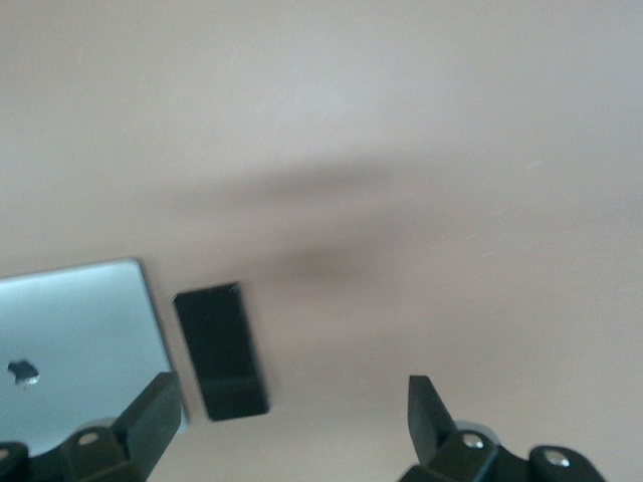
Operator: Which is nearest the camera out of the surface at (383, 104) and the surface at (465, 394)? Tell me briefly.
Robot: It's the surface at (383, 104).
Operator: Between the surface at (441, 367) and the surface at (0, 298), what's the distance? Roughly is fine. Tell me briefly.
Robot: It comes to 482 millimetres.
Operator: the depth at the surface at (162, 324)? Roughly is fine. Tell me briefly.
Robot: The camera is 422 millimetres from the surface at (162, 324).
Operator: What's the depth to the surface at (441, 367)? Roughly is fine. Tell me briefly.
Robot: That's 443 millimetres.
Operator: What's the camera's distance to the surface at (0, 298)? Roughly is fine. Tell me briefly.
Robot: 403 millimetres or so.
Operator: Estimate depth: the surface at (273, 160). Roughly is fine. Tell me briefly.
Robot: That's 380 millimetres.
